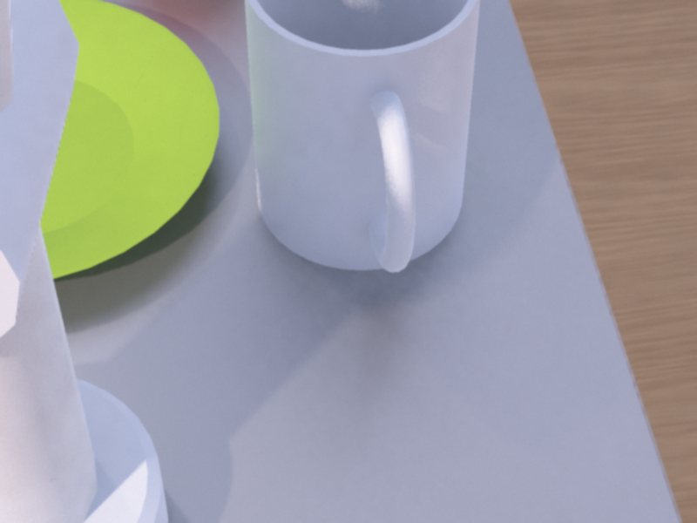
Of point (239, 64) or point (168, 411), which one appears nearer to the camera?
point (168, 411)

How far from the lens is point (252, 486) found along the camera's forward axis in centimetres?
53.0

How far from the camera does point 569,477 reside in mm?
533

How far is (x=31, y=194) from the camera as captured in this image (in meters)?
0.354

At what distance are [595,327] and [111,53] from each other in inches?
9.57

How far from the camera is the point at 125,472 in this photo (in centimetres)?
49.3

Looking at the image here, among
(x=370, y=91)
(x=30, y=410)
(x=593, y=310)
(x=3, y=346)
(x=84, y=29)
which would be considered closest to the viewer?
(x=3, y=346)

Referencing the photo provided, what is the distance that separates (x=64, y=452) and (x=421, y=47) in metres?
0.180

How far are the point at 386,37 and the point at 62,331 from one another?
0.746ft

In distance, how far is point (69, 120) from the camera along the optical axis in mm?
641

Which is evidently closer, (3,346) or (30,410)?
(3,346)

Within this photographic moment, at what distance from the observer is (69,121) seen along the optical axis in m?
0.640

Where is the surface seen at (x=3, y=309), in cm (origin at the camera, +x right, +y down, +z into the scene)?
(-8.0, 1.1, 35.0)

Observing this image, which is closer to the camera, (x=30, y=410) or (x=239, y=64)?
(x=30, y=410)

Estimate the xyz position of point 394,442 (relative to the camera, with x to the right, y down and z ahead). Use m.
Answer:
(0.016, 0.065, 0.542)

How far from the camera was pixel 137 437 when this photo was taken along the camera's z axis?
1.645 ft

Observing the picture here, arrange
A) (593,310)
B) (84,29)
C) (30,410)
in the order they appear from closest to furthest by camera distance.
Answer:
(30,410)
(593,310)
(84,29)

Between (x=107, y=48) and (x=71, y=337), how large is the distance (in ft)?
0.492

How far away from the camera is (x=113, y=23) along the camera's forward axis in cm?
66.3

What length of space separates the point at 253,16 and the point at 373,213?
90 mm

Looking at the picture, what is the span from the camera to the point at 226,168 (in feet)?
2.062

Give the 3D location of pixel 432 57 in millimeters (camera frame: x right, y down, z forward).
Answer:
(29, -70, 518)

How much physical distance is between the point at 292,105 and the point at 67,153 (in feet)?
0.442
